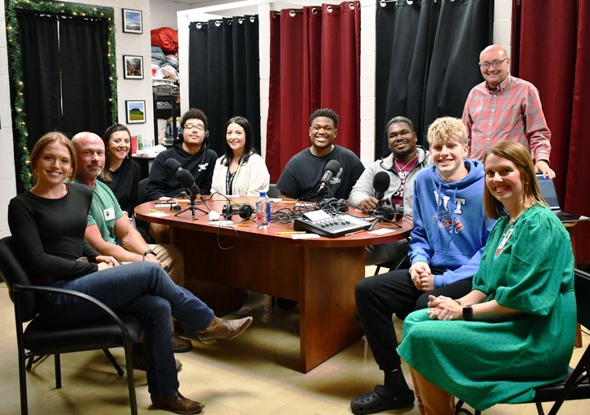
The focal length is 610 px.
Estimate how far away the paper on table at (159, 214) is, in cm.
322.1
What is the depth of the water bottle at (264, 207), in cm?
295.5
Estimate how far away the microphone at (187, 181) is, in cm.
309.8
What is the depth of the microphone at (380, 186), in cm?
295.5
